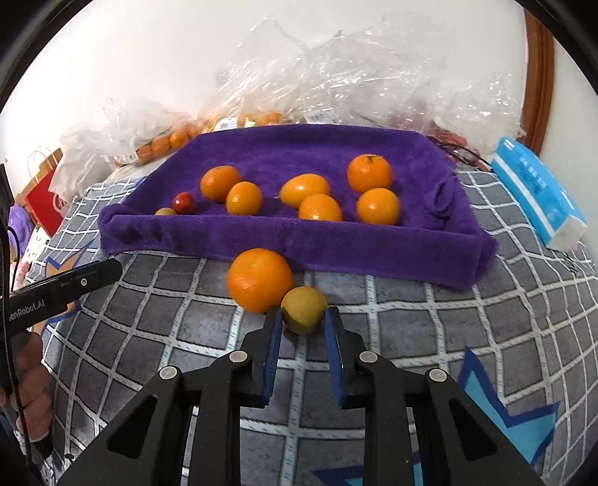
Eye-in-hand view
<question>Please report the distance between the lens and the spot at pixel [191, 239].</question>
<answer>0.160 m.</answer>
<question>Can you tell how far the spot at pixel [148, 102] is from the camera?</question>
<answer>0.277 m.</answer>
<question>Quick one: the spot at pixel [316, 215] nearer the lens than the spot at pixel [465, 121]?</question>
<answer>Yep.</answer>
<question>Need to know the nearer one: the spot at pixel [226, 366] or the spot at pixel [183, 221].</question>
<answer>The spot at pixel [226, 366].</answer>
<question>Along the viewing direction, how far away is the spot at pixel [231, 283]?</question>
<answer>0.128 m.</answer>
